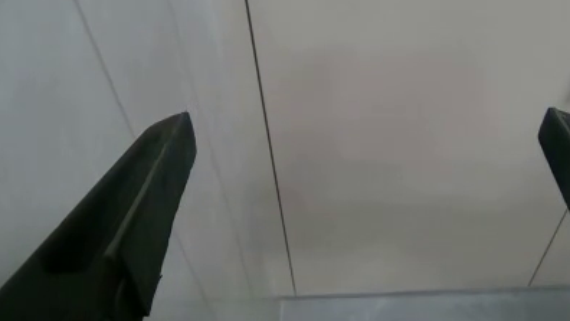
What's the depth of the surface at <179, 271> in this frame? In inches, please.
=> 14 inches
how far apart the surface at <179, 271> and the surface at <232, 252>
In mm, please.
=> 161 millimeters
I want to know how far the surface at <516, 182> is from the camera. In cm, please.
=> 58 centimeters
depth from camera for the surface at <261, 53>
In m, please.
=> 0.45 meters
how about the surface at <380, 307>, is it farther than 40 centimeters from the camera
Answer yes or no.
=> Yes
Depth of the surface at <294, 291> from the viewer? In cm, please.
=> 81 centimeters
